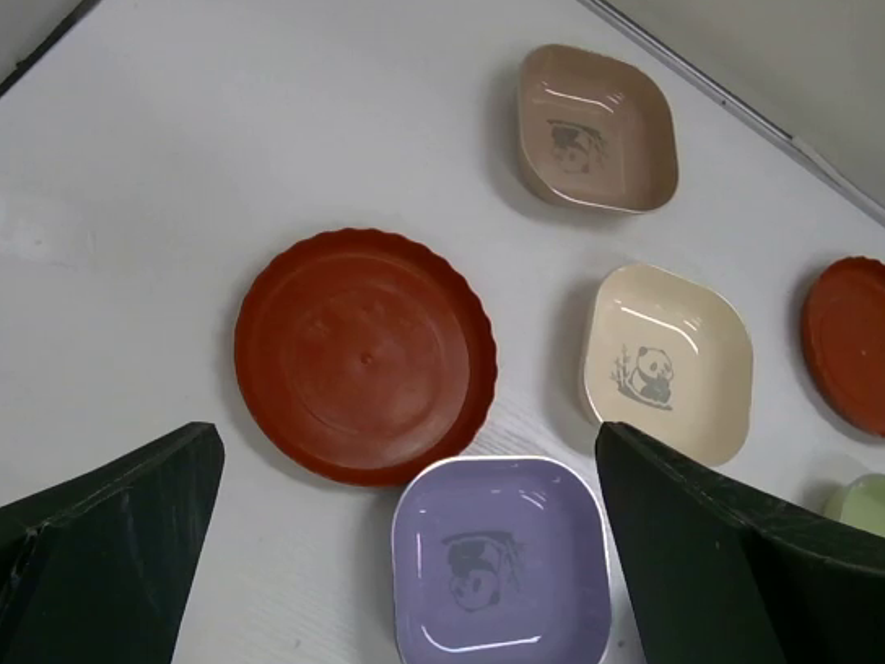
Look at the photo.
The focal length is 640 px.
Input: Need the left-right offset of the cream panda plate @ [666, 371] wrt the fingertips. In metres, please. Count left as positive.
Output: -0.192
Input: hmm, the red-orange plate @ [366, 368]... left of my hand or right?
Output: left
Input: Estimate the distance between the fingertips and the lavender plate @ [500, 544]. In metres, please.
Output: 0.294
